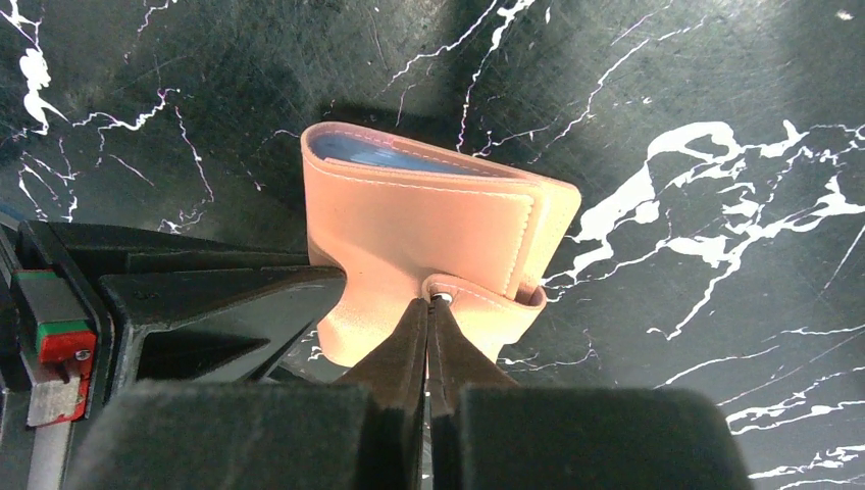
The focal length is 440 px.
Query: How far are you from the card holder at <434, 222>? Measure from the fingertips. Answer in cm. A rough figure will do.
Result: 3 cm
